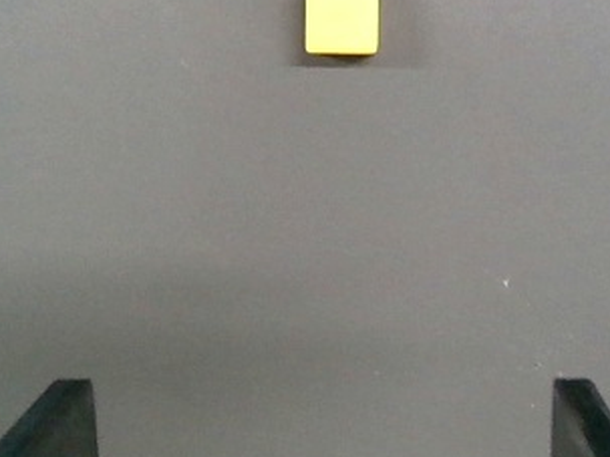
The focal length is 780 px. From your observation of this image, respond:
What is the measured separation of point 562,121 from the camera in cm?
57.9

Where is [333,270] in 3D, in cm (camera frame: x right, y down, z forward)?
(2.3, 3.2, 62.3)

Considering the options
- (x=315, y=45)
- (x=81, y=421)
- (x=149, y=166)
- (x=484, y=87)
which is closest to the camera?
(x=81, y=421)

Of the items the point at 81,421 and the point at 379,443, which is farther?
the point at 379,443

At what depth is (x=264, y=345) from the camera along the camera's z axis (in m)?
0.64

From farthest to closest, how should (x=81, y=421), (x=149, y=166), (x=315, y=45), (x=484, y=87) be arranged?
(x=149, y=166), (x=484, y=87), (x=315, y=45), (x=81, y=421)

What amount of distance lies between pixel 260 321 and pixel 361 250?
9.9 centimetres

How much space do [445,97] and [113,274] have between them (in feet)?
0.97

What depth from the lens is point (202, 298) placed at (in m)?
0.64

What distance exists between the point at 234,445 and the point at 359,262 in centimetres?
18.4

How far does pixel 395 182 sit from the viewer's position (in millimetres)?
602

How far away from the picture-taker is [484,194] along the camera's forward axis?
0.60 meters

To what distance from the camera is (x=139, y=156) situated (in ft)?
2.02

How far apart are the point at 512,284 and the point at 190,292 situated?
254 mm

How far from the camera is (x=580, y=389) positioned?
0.455 feet

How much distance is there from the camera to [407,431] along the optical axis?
0.65 m

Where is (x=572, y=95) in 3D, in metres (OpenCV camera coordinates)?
(0.204, -0.101, 0.574)

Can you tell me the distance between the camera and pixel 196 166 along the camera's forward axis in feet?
2.02

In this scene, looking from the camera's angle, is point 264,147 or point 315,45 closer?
point 315,45

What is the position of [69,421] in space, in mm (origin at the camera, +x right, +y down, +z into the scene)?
(-42, 34, 149)

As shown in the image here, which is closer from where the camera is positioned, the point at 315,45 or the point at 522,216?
the point at 315,45

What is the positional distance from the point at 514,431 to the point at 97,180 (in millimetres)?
387

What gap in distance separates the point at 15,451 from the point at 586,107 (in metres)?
0.53
